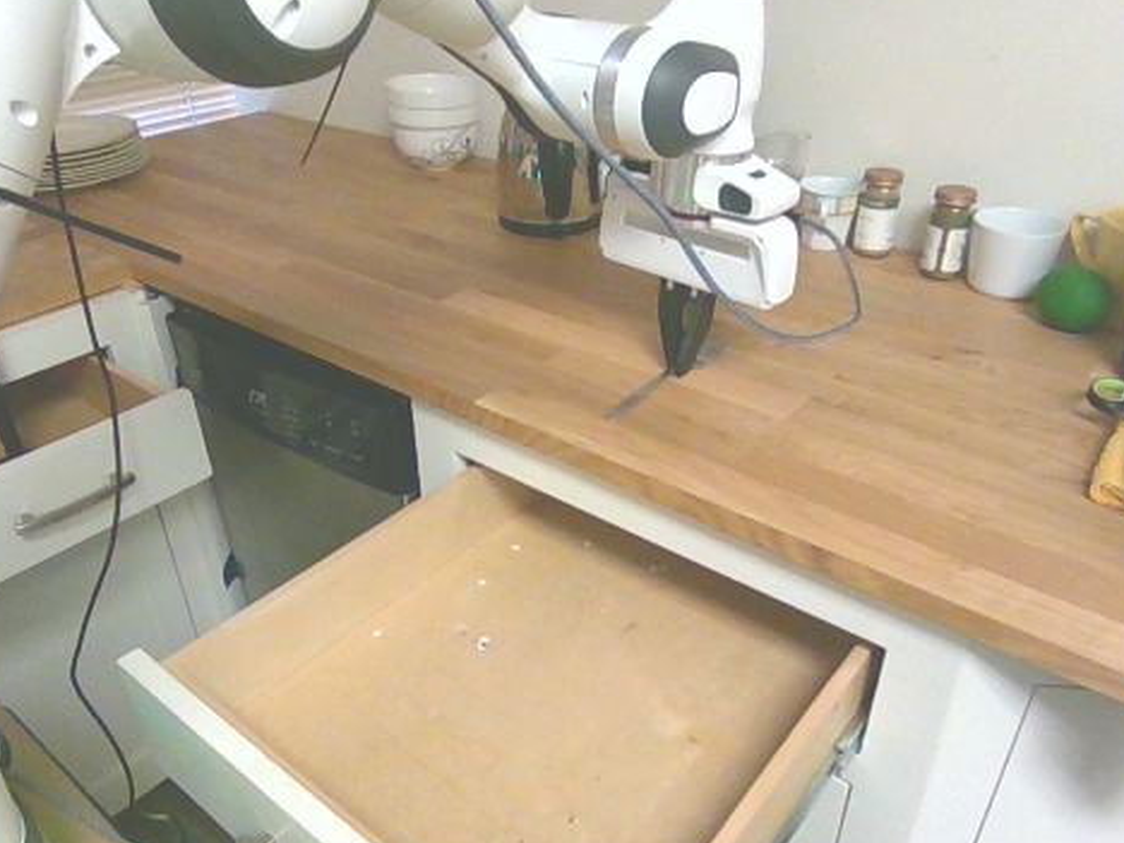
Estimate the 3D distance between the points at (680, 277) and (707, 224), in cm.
5.9
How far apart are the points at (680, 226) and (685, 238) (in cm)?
1.1
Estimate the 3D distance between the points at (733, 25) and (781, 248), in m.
0.18
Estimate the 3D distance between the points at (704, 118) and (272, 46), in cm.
41.5
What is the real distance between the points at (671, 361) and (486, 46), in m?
0.35
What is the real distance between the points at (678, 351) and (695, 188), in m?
0.17
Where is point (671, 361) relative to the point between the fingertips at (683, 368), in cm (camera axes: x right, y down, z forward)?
-1.3, -0.6, -0.8
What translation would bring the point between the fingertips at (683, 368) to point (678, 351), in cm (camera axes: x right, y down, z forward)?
-0.6, -1.5, -1.1
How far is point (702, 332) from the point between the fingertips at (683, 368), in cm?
4.6
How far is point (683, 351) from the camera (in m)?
0.90
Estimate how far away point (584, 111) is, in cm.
71.7
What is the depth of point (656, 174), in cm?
80.7
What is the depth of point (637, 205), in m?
0.86
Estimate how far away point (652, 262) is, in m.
0.88
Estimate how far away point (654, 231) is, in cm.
86.1
